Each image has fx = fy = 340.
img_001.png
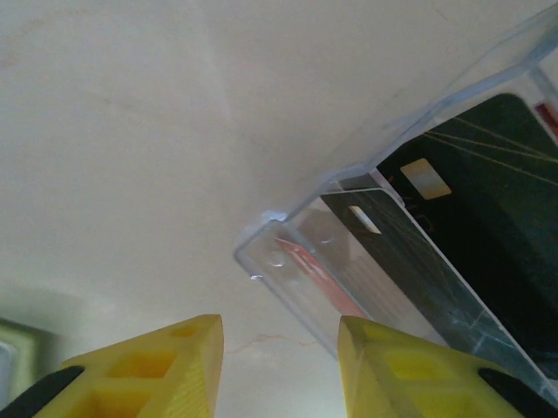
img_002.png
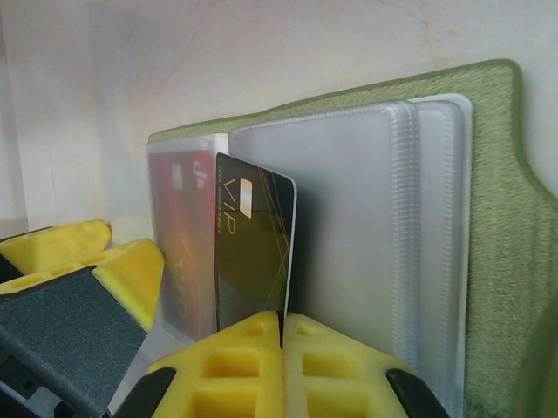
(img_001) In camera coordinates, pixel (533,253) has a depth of 7.6 cm.
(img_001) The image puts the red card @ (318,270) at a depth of 15.6 cm.
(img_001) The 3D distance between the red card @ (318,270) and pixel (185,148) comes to 8.0 cm.
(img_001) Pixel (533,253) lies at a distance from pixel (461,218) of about 1.7 cm.
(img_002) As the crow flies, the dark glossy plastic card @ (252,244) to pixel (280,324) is 2.7 cm.
